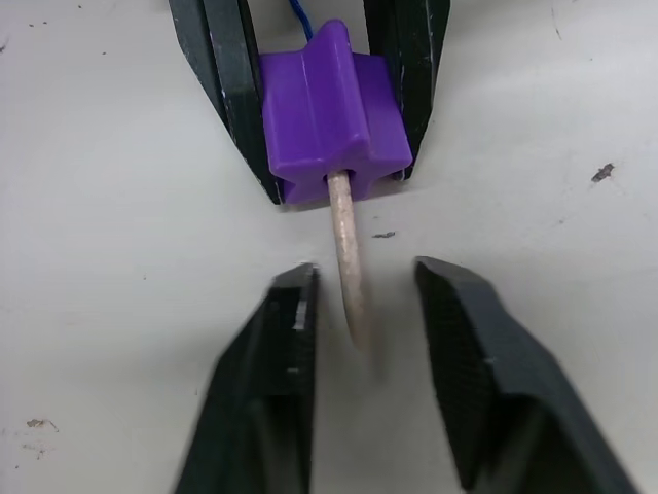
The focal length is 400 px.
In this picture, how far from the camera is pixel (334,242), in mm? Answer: 104 mm
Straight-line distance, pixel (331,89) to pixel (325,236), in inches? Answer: 1.4 in
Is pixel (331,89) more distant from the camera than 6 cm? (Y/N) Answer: Y
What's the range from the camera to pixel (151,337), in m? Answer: 0.098 m
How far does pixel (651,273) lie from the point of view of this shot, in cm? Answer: 10.0 cm
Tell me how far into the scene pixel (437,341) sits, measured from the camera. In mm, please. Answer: 87 mm
